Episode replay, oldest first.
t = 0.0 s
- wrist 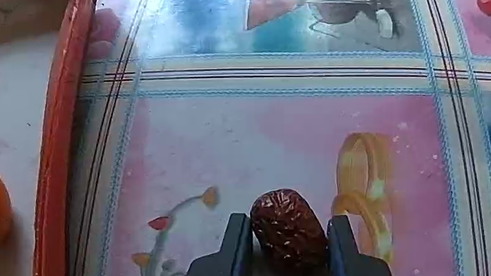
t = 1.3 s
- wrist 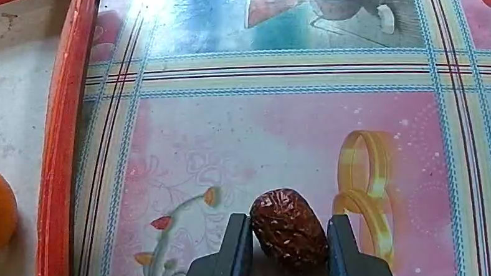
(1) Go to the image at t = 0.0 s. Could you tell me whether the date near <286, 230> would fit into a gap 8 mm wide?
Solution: No.
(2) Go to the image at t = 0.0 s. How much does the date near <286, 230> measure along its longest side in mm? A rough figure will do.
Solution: Approx. 27 mm.
